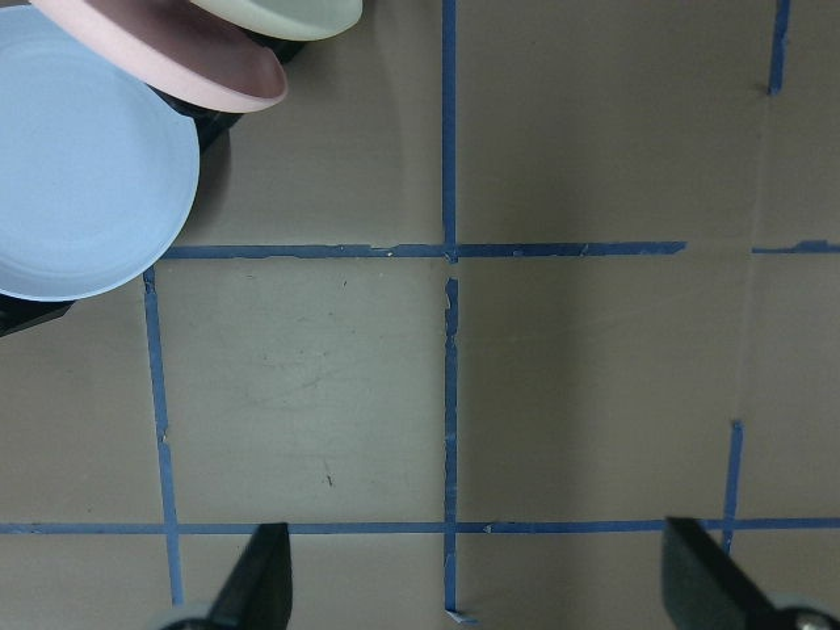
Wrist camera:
The plate at <97, 156> is the target. How far do I shift sideways and vertically to align? Measure in cm.
25.4cm to the left, then 14.2cm up
How much more must the gripper move forward for its fingers to be level with the plate at <97, 156>? Measure in cm.
roughly 30.1cm
